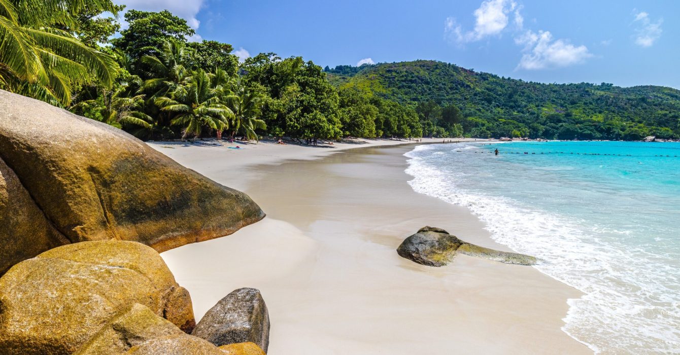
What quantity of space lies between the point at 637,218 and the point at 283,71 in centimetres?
4208

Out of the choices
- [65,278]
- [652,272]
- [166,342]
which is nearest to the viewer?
[166,342]

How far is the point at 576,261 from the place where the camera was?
6.20 m

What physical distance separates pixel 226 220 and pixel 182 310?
3182 millimetres

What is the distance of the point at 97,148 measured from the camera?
446 centimetres

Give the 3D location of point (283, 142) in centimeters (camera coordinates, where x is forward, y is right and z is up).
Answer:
(4328, -739, 458)

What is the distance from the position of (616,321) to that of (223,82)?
115 feet

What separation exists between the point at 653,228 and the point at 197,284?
10.8 m

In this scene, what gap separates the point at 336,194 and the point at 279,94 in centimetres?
3593

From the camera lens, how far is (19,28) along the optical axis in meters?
8.41

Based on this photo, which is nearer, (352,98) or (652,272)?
(652,272)

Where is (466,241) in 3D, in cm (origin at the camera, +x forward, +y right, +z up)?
(718, 277, -140)

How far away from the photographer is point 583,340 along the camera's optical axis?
12.8 feet

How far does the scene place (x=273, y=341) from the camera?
3.53 m

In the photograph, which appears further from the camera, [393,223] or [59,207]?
[393,223]

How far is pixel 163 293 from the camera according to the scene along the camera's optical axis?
3.27m

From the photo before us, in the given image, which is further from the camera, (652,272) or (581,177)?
(581,177)

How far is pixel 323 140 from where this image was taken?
53156mm

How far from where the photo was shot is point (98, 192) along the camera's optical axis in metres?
4.43

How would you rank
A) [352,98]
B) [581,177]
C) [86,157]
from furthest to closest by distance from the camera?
[352,98] → [581,177] → [86,157]

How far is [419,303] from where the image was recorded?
14.8ft

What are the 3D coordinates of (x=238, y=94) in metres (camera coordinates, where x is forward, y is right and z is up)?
(37.41, -11.54, 9.51)

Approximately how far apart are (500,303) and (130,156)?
576cm
